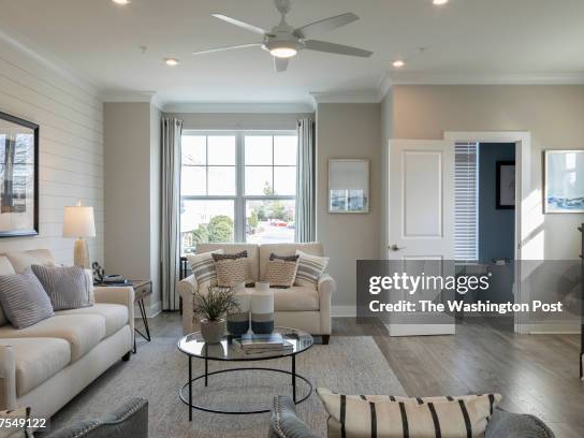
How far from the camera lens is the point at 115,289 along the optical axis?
14.3ft

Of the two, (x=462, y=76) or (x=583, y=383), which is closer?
(x=583, y=383)

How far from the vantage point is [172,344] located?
4.89 meters

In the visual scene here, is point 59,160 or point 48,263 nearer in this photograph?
point 48,263

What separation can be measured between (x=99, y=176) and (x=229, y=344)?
11.7 ft

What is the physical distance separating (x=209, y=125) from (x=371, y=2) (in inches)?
143

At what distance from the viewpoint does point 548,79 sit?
5.31 m

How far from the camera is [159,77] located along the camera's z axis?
5.49m

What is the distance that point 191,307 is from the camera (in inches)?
191

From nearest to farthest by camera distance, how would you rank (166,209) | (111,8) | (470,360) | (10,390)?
(10,390) < (111,8) < (470,360) < (166,209)

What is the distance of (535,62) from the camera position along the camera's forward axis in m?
4.90

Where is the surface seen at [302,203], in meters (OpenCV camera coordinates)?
(0.13, -0.20, 6.62)

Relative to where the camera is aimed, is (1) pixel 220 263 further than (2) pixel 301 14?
Yes

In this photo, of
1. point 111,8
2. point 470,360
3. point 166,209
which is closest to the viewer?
point 111,8

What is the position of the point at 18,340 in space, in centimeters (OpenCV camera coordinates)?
(-161, 72, 300)

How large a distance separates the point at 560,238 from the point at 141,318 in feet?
16.1

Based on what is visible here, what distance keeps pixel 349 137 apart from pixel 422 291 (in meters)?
2.13

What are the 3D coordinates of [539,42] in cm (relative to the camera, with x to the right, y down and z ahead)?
(213, -152, 433)

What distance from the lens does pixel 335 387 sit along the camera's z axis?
368cm

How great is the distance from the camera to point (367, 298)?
6.26 metres

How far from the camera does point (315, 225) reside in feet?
21.5

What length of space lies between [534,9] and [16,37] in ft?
13.2

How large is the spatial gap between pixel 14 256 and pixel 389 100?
4010 mm
